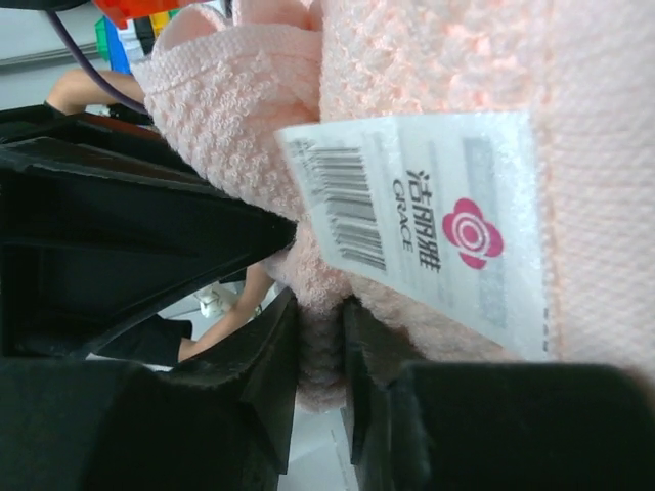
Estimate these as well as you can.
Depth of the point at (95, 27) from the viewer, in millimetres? 2185 millimetres
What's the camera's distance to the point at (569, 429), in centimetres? 3.1 centimetres
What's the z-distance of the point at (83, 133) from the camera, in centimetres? 14.2 centimetres
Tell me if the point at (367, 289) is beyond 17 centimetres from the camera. Nope
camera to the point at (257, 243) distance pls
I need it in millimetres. 123 millimetres
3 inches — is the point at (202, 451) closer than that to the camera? Yep
